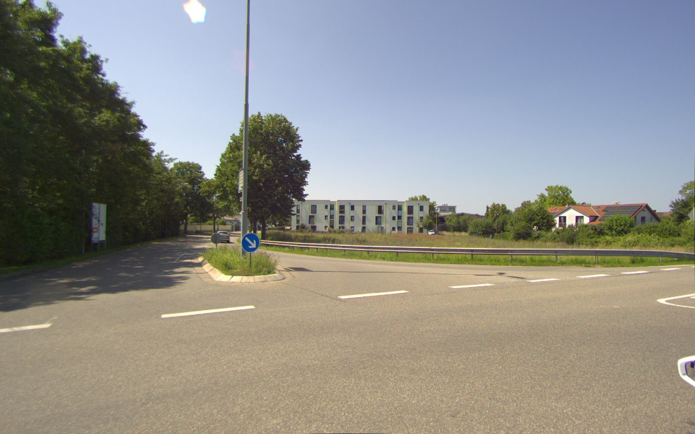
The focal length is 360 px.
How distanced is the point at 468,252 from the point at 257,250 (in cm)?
1027

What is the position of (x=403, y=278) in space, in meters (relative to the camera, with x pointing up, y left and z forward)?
(-1.62, -1.53, 10.21)

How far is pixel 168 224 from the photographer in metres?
53.0

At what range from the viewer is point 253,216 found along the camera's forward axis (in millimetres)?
39148

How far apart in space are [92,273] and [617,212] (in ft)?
202

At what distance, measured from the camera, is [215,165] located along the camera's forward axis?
38593 mm

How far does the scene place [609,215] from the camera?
169 feet

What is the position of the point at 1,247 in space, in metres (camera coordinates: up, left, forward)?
(-1.07, 13.76, 14.06)

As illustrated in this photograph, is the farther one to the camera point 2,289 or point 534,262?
point 534,262

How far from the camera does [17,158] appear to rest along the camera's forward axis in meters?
12.7

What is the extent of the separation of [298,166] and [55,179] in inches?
998

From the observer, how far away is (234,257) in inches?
502

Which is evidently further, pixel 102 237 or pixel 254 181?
pixel 254 181

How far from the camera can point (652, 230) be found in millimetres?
47158

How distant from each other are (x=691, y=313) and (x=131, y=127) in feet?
98.9

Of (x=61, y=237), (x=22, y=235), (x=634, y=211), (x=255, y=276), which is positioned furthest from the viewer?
(x=634, y=211)

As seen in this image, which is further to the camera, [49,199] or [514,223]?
[514,223]

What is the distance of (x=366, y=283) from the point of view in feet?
31.0

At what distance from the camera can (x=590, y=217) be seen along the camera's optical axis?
2507 inches

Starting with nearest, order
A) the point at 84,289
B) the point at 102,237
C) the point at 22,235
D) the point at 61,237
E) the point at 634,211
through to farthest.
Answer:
the point at 84,289, the point at 22,235, the point at 61,237, the point at 102,237, the point at 634,211

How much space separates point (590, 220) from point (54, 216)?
2863 inches

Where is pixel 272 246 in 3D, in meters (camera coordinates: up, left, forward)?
(-2.20, 6.74, 30.98)

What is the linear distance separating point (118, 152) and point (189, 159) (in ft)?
171
